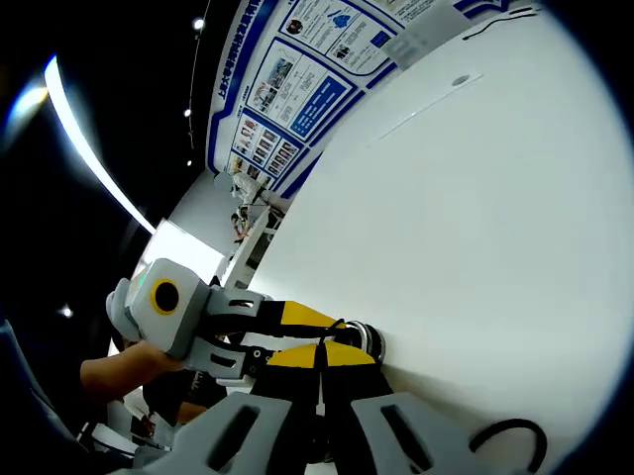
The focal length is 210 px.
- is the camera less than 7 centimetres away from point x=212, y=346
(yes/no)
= no
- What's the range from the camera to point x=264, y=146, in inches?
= 112.0
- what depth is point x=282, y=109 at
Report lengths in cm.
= 215.7
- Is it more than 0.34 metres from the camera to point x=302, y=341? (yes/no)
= no
